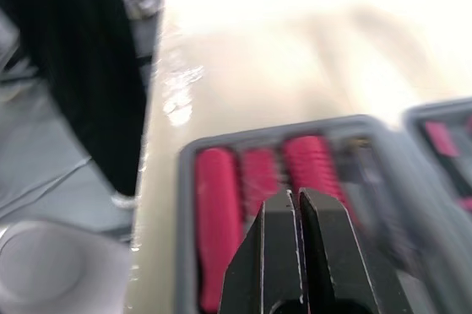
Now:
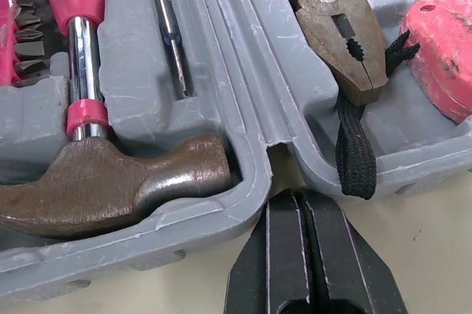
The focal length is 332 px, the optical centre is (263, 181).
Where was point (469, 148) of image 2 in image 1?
out of view
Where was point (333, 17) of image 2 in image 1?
out of view
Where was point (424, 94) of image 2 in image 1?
out of view
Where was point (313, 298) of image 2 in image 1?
on the gripper
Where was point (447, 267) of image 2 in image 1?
out of view
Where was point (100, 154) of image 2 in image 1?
out of view
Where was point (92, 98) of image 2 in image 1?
out of view
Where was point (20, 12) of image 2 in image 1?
hidden
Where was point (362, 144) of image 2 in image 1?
out of view
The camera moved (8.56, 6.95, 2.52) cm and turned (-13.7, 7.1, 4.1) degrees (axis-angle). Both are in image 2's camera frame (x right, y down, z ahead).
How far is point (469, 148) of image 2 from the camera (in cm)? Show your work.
Same point in image 1: out of view, so can't triangulate
Depth ≈ 9.1 cm
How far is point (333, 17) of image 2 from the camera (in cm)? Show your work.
Same point in image 1: out of view, so can't triangulate
Depth ≈ 11.4 cm
